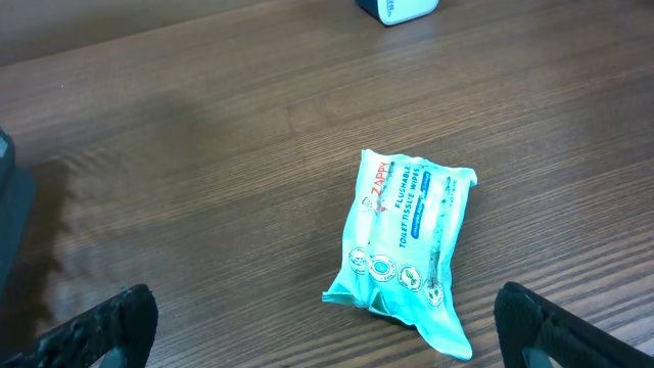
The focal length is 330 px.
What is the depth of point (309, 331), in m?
0.19
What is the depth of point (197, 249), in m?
0.23
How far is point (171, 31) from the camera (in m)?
0.48
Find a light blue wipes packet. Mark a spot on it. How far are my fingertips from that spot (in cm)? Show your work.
Where the fingertips would meet: at (325, 302), depth ≈ 9.5 cm
Light blue wipes packet: at (405, 218), depth ≈ 19.1 cm
Ahead = object depth - fingertip depth = 19.1 - 9.5 = 9.6 cm
Right of the fingertips ≈ 4.5 cm
Down from the fingertips ≈ -1.5 cm
Straight-line distance = √(ahead² + right² + down²) = √(9.6² + 4.5² + (-1.5)²) = 10.7 cm
